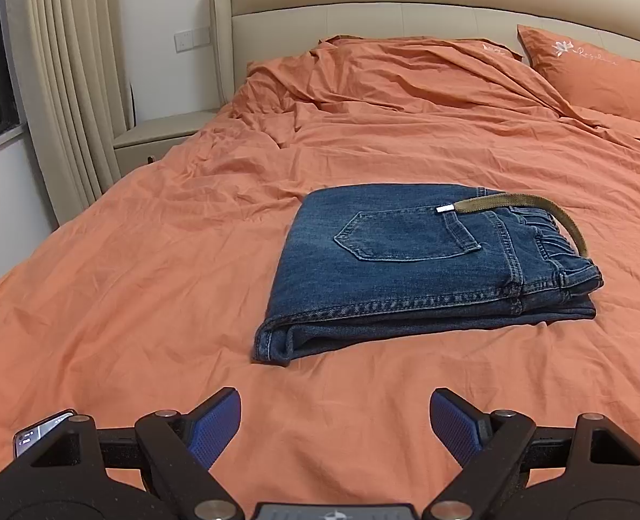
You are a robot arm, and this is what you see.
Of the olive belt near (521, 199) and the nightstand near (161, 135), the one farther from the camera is the nightstand.
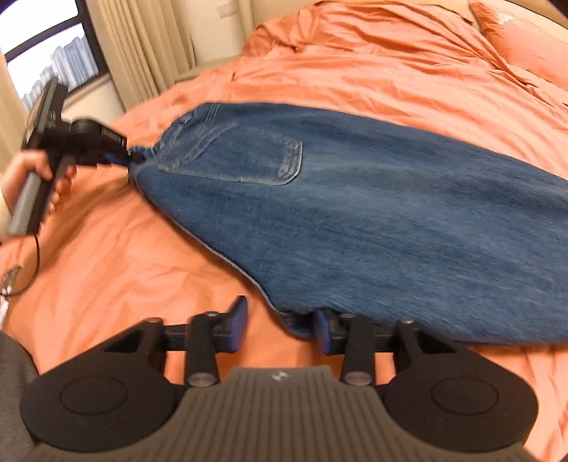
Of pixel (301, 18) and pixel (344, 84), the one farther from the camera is pixel (301, 18).
